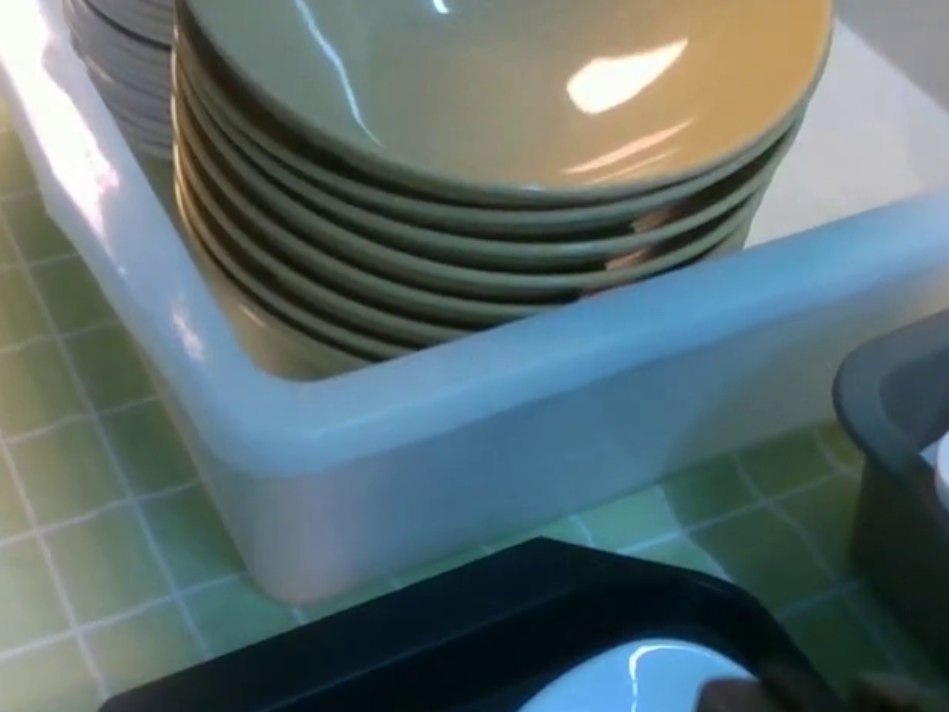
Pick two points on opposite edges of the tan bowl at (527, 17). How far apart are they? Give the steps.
Real size: about 21.4 cm
Opposite edges: (197, 18), (831, 18)
Size in the image = 831 - 197 = 634 px
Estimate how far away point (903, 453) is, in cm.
46.5
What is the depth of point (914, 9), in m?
0.745
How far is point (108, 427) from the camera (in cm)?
57.6
